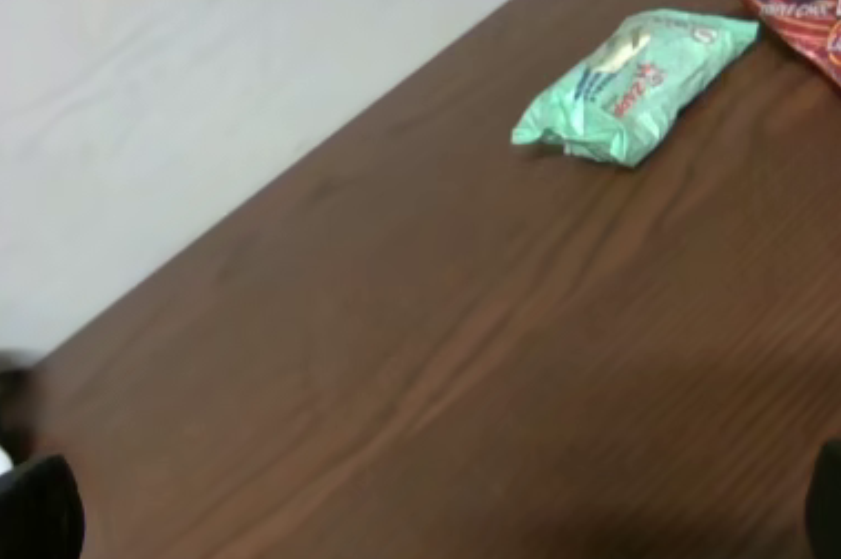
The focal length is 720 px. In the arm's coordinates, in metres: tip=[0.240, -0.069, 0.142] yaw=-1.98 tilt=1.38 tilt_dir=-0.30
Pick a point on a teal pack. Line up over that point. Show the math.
Teal pack: at (602, 114)
Going straight down, the gripper lands: below the image
Offset right in the image ≈ 0.034 m
Offset up in the image ≈ 0.297 m
Image right, in the arm's axes = (cos(yaw), sin(yaw)) = (cos(-1.98), sin(-1.98)) = (-0.398, -0.917)
Image up, in the arm's axes = (-sin(yaw), cos(yaw)) = (0.917, -0.398)
Move = offset right × image right + offset up × image up = 0.034 × (-0.398, -0.917) + 0.297 × (0.917, -0.398) = (0.259, -0.149) m
Goal = tip + move = (0.240, -0.069) + (0.259, -0.149) = (0.499, -0.218) m
Length of the move = √(0.259² + (-0.149)²) = 0.299 m
Lined up to begin with (within 0.02 m)? 0.299 ≥ 0.02, so no
